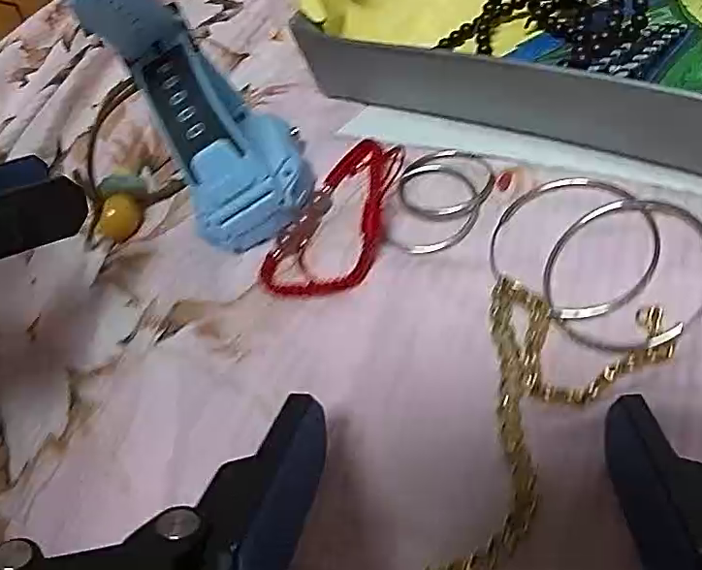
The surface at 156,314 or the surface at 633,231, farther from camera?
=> The surface at 156,314
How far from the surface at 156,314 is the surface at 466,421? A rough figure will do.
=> 11 centimeters
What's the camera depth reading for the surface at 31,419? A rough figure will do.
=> 18 centimeters
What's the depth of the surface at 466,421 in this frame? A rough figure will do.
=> 13 centimeters
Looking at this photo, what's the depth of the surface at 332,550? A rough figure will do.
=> 12 centimeters
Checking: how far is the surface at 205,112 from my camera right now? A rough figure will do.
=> 17 centimeters
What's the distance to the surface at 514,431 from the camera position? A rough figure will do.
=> 12 centimeters
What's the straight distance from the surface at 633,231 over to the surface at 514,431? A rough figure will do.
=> 6 centimeters
